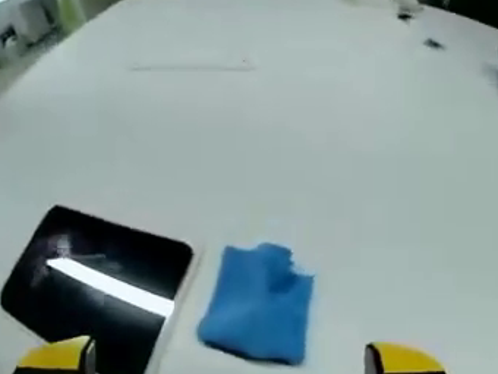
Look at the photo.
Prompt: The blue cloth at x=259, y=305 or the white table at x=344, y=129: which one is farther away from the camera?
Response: white table

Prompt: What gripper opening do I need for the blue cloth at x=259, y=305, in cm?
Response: 8.7

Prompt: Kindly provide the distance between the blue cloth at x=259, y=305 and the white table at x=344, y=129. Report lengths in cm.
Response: 26.4

